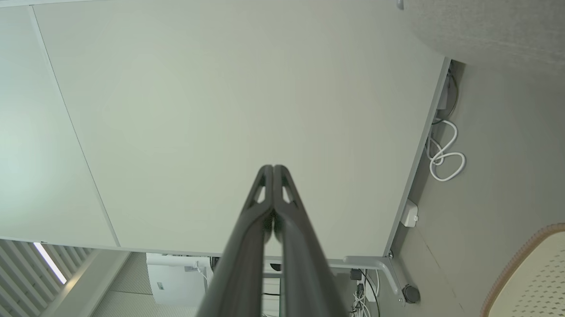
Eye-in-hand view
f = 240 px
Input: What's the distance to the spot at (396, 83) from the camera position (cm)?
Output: about 68 centimeters
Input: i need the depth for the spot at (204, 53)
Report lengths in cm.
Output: about 65 centimeters
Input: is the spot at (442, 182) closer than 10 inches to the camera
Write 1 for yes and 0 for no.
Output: 0
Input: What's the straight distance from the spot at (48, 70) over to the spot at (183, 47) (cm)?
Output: about 43 centimeters
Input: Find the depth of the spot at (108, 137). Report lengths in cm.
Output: about 77 centimeters
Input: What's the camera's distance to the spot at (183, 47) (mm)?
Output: about 638 millimeters
